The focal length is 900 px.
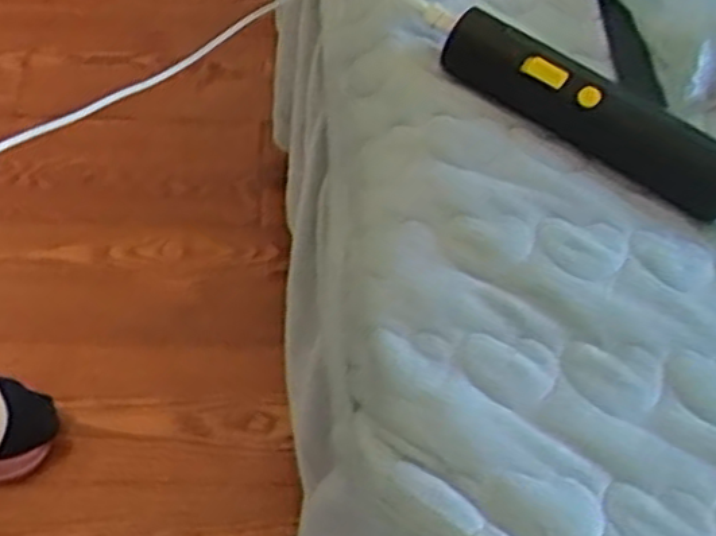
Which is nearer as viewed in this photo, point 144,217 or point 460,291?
point 460,291

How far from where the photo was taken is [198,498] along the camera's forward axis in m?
0.814

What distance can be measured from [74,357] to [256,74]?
38.5 cm

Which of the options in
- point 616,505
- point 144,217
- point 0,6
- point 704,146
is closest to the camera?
point 616,505

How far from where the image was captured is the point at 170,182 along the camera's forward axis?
966 millimetres

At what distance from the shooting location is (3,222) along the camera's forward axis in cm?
95.6

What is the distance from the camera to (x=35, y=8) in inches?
43.90

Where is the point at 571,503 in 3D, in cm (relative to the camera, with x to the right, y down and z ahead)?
(8.1, 9.0, 34.9)

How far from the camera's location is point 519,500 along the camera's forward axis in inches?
13.73

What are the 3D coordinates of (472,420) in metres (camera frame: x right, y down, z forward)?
(0.046, 0.062, 0.366)

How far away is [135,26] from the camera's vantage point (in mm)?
1117

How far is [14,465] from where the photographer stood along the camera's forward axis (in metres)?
0.788

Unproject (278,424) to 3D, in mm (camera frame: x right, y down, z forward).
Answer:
(-76, 150, 858)

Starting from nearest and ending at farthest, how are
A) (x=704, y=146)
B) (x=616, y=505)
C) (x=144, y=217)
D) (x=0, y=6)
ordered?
(x=616, y=505) < (x=704, y=146) < (x=144, y=217) < (x=0, y=6)

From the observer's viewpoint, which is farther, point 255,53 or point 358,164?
point 255,53

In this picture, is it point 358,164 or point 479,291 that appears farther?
point 358,164

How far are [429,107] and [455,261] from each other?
0.098m

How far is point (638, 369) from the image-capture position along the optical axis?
0.391 metres

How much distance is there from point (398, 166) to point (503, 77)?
7.8 cm

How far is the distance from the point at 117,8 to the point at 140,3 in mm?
30

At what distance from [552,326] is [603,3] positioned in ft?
0.805

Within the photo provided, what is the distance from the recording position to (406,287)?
41.2 centimetres

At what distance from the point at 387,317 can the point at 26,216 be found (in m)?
0.681
